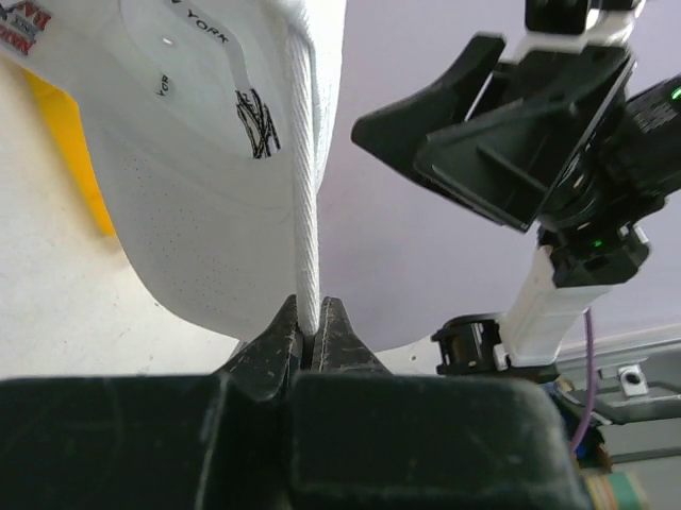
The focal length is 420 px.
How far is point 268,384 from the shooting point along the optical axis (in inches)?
2.90

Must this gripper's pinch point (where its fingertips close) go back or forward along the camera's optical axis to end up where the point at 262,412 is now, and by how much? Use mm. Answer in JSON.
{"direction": "back", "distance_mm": 97}

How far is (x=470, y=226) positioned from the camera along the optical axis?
31.10 inches

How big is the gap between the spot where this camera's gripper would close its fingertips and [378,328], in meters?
0.793

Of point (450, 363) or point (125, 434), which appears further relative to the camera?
point (450, 363)

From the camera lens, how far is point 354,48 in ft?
2.248

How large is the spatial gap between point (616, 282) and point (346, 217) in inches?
21.06

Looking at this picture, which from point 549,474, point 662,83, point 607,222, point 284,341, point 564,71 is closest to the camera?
point 549,474

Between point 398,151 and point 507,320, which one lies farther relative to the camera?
point 507,320

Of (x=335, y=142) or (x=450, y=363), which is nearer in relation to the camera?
(x=450, y=363)

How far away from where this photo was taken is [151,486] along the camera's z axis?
32mm

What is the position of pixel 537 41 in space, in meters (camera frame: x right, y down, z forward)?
(0.125, -0.132, 0.252)

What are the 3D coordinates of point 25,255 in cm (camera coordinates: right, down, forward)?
(-30.9, -0.3, 41.5)

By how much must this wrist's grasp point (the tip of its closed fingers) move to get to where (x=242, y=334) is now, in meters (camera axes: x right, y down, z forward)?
(-0.036, 0.018, 0.043)

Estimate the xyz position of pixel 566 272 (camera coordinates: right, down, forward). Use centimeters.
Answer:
(19.9, 1.2, 35.2)

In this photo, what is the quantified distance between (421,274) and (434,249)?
0.201 feet

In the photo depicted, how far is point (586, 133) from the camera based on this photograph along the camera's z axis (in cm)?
20.5

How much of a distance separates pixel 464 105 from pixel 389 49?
0.498m

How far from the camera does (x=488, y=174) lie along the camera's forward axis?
202mm

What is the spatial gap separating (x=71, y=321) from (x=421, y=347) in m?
0.418

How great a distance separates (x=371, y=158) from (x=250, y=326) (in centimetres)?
61.9

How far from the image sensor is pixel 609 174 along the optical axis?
282 mm

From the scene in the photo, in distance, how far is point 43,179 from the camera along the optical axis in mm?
457

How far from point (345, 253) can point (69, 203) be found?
1.648 feet

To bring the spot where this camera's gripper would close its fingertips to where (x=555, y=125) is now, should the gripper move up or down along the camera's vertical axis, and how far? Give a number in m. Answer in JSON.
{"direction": "up", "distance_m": 0.083}

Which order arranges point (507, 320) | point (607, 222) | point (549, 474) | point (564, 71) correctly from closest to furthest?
point (549, 474) < point (564, 71) < point (607, 222) < point (507, 320)

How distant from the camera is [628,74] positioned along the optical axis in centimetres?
20.5
